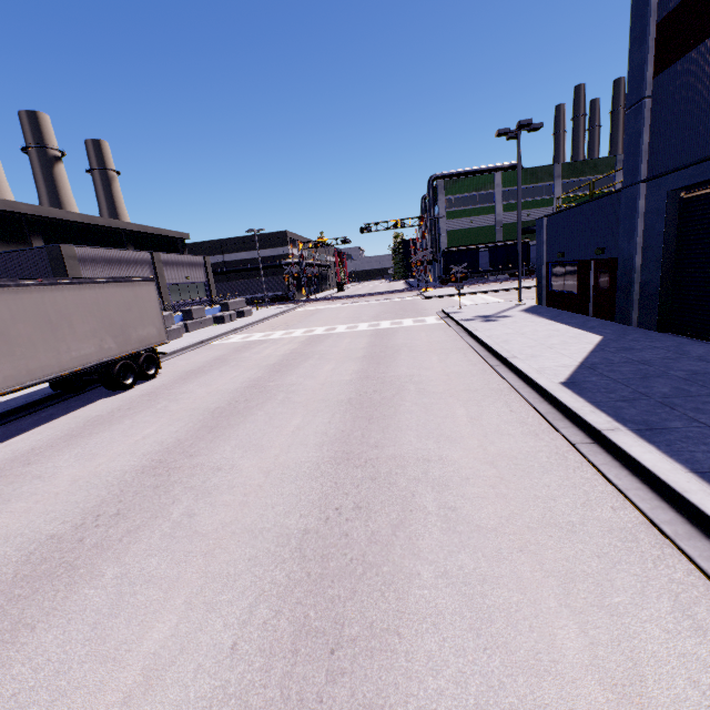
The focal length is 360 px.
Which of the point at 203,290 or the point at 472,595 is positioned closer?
the point at 472,595

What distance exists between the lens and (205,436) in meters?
8.05

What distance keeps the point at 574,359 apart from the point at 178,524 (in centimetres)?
1001

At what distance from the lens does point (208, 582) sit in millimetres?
3990

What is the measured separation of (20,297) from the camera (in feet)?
31.0

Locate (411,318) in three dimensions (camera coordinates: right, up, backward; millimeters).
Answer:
(3684, 2371, -23344)

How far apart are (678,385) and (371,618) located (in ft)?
25.5

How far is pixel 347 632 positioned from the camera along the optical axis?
326 cm

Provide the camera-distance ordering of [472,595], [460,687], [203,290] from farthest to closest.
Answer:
[203,290]
[472,595]
[460,687]

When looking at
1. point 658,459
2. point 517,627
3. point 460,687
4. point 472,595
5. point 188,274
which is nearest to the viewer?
point 460,687

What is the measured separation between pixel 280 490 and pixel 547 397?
5957 mm

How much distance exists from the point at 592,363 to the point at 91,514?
11.2 metres

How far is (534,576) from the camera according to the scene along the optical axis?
11.9 ft

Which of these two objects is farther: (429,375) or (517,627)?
(429,375)

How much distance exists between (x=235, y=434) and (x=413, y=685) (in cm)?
612

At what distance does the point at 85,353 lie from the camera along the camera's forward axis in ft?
37.0

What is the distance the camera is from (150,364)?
14.4m

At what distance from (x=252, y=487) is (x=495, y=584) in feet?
12.5

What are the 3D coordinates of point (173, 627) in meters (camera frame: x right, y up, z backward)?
(-1.79, -2.69, -3.50)

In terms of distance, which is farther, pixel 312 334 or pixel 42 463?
pixel 312 334

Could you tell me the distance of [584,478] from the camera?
16.6 feet

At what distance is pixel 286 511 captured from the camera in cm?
507

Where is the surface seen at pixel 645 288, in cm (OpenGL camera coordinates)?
(1012, 230, -1238)
